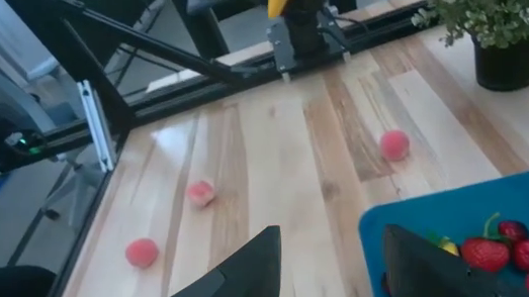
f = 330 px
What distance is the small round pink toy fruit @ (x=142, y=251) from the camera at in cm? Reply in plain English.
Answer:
The small round pink toy fruit @ (x=142, y=251) appears at a camera distance of 36.4 cm.
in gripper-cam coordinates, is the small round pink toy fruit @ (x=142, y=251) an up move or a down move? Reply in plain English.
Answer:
To be aimed dead at the small round pink toy fruit @ (x=142, y=251), I should move in my camera view down.
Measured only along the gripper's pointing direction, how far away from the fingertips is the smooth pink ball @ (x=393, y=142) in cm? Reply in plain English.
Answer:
Projected onto the approach axis, the distance from the fingertips to the smooth pink ball @ (x=393, y=142) comes to 25.9 cm.
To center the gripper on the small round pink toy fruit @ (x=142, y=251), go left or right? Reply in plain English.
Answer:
In the photo, the small round pink toy fruit @ (x=142, y=251) is found to the left of the gripper.
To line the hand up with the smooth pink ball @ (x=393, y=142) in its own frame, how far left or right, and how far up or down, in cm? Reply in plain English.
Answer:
To center the smooth pink ball @ (x=393, y=142) on the tool axis, the gripper moves 9.2 cm to the right and 3.2 cm down.
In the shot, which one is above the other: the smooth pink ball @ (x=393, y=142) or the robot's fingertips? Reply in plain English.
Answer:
In the shot, the smooth pink ball @ (x=393, y=142) is above the robot's fingertips.
